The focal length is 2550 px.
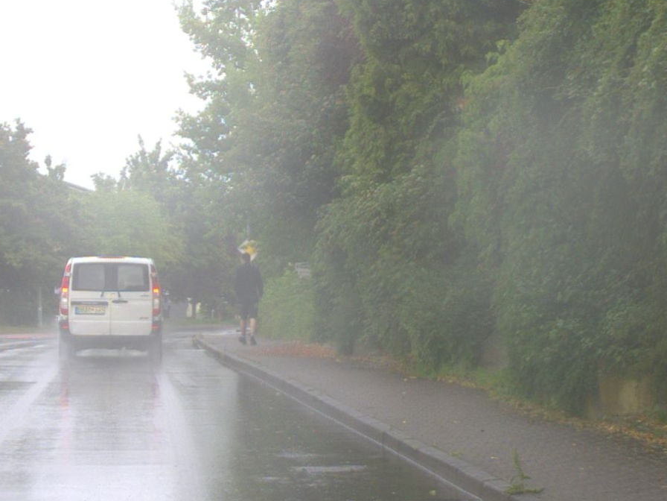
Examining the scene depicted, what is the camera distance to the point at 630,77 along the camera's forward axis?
19.0 metres

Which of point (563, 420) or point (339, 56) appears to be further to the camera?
point (339, 56)

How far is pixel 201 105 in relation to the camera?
6499cm

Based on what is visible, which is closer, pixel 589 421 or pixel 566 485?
pixel 566 485

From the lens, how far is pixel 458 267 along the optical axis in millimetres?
31049

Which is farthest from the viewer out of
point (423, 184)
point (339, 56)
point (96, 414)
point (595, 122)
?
point (96, 414)

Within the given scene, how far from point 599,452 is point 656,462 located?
80 centimetres

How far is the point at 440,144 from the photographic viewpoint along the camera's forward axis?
1292 inches

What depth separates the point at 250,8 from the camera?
58.2m

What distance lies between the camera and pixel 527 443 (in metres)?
18.9

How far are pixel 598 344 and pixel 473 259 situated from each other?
10.4m

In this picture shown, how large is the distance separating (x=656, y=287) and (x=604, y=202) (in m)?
0.99

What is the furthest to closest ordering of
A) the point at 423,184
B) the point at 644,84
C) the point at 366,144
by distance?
the point at 366,144 → the point at 423,184 → the point at 644,84

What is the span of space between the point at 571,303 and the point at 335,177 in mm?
16098

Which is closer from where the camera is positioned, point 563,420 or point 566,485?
point 566,485

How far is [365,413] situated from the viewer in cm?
2432

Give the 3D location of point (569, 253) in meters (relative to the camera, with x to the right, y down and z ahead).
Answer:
(2.08, 0.02, 22.62)

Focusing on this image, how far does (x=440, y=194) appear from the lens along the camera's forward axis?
32.0 meters

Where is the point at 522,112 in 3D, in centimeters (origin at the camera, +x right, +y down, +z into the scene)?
(191, -139, 2595)

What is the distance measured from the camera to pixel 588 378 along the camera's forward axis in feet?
70.9

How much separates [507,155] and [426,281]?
3.95 metres

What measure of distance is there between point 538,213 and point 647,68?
7.44 meters

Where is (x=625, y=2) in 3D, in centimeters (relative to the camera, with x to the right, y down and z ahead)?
(232, -195, 2038)
